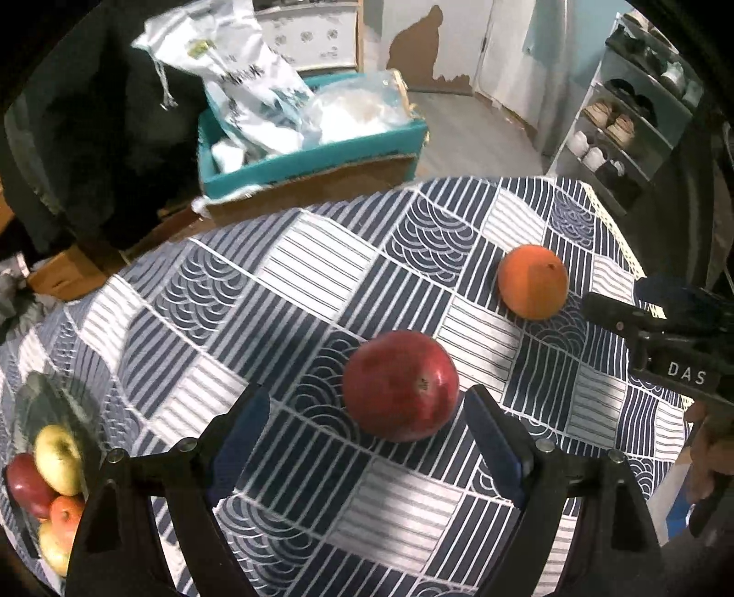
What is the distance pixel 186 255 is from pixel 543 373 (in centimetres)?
33.1

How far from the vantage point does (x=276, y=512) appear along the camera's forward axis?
148mm

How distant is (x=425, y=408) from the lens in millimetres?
140

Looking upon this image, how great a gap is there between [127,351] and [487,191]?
377 millimetres

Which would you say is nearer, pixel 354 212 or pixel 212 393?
pixel 212 393

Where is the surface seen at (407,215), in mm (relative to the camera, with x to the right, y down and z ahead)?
(38, -84, 240)

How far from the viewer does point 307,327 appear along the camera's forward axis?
0.211m

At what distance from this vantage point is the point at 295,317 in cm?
21.2

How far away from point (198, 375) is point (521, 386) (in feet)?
0.835

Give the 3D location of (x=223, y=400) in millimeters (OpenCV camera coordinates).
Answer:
(-102, 65, 177)

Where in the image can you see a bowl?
[32,400]

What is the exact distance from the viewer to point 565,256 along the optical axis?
0.257 meters

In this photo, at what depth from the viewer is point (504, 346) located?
21.7 centimetres

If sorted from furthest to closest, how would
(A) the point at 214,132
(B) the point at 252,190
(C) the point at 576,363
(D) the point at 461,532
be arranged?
(A) the point at 214,132, (B) the point at 252,190, (C) the point at 576,363, (D) the point at 461,532

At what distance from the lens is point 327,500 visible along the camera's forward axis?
0.158 m

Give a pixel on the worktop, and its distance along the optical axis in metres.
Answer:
(294, 257), 0.220 metres

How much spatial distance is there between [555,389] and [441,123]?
1.274 m

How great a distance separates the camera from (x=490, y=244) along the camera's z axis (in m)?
0.251

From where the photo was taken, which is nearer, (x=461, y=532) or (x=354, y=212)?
(x=461, y=532)

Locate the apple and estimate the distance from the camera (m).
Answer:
(400, 385), 0.142 m
